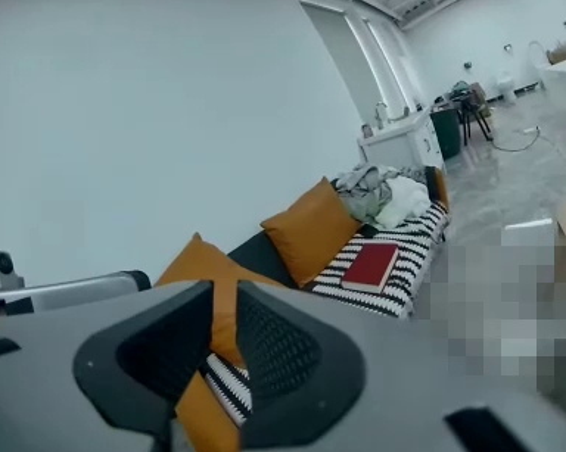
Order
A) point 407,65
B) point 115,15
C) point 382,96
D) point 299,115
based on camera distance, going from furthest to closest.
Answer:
1. point 407,65
2. point 382,96
3. point 299,115
4. point 115,15

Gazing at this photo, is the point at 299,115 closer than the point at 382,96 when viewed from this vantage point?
Yes

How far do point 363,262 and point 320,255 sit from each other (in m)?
0.222

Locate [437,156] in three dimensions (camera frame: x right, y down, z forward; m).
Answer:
(1.543, -0.594, 2.007)

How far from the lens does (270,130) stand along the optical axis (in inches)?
50.28

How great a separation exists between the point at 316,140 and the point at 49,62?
1679 mm

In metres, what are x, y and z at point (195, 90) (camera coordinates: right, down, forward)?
(-0.444, -0.707, 0.959)

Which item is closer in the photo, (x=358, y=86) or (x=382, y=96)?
(x=358, y=86)

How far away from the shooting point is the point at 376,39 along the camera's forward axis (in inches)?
110.77

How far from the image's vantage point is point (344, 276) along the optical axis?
1.016 m

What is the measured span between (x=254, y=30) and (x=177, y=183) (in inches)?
50.67

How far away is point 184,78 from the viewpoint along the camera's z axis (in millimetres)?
917

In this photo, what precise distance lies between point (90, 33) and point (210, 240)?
4.130 feet

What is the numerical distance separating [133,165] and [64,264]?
1.691 feet

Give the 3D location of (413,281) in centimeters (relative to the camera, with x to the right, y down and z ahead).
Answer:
(52.1, 23.6, 88.7)

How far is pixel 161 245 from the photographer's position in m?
0.899

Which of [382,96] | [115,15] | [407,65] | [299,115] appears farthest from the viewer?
[407,65]

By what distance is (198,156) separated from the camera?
99.1 cm

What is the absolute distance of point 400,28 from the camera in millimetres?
3525

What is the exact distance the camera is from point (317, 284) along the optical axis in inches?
43.00

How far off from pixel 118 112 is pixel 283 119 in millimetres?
994

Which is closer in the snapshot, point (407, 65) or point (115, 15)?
point (115, 15)

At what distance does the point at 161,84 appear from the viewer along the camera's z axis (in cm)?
84.1
